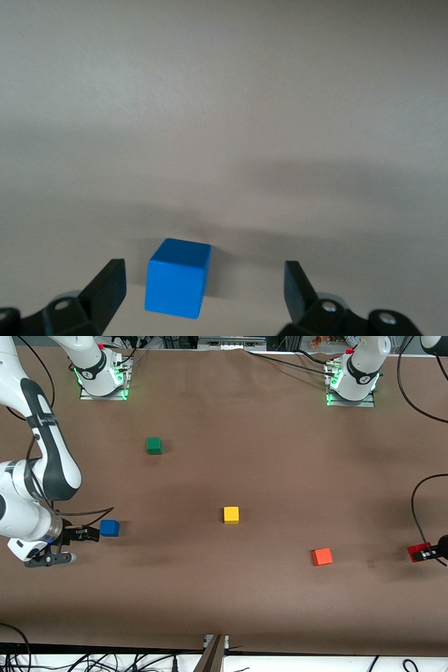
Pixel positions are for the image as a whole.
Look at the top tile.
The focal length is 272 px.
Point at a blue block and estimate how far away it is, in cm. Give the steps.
Location: (177, 277)
Opposite edges: (171, 315), (182, 240)
Apparent size = sqrt((182 - 171)**2 + (315 - 240)**2) = 76 px
Actual size ~ 6.6 cm
Distance from the camera = focal length * actual size / apparent size = 272 * 6.6 / 76 = 23.6 cm
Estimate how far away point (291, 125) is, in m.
0.25
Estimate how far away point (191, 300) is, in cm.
22.8
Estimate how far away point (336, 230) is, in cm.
25.8
